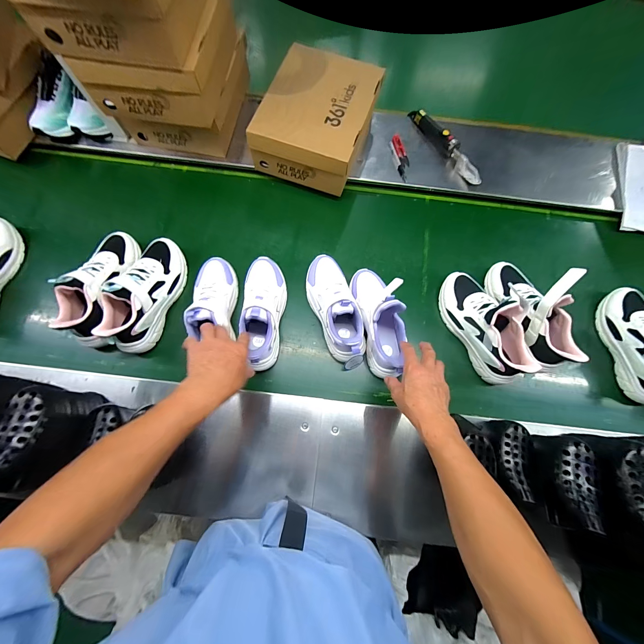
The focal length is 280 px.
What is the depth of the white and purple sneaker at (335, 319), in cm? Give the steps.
Edges: (314, 258), (358, 365)
Real span parallel to the image plane: about 25.3 cm
Span in pixels = sqrt((358 - 314)^2 + (365 - 258)^2) = 116 px
Distance = focal length * real span / span in pixels = 280 * 25.3 / 116 = 61.1 cm
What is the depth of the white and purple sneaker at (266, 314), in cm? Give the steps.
Edges: (270, 258), (254, 370)
Real span parallel to the image plane: about 24.1 cm
Span in pixels = sqrt((270 - 254)^2 + (370 - 258)^2) = 113 px
Distance = focal length * real span / span in pixels = 280 * 24.1 / 113 = 59.7 cm
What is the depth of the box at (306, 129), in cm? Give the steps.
Edges: (334, 53), (292, 182)
Real span parallel to the image plane: about 33.6 cm
Span in pixels = sqrt((334 - 292)^2 + (182 - 53)^2) = 136 px
Distance = focal length * real span / span in pixels = 280 * 33.6 / 136 = 69.2 cm
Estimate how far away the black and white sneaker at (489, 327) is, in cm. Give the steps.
Edges: (455, 271), (523, 374)
Real span parallel to the image plane: about 26.8 cm
Span in pixels = sqrt((523 - 455)^2 + (374 - 271)^2) = 123 px
Distance = focal length * real span / span in pixels = 280 * 26.8 / 123 = 61.0 cm
